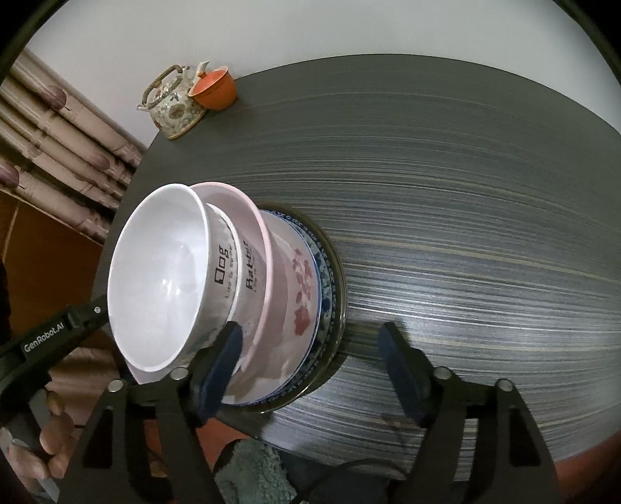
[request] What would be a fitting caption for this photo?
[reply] A robotic gripper reaches toward a stack of dishes on a dark table.
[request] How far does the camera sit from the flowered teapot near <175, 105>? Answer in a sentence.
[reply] The distance between the lens and the flowered teapot near <175, 105> is 32.3 cm.
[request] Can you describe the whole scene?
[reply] A stack of bowls and plates sits on a dark, streaked table with a curved edge, and a black gripper reaches in from the bottom. A small patterned teapot and a little orange cup are near the far edge. A pale wall is behind the table, and a curtain with a bamboo-like print hangs on the left.
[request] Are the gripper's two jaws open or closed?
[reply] The gripper's jaws are open, with a wide gap between them.
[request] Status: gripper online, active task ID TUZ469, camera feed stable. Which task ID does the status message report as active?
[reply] TUZ469
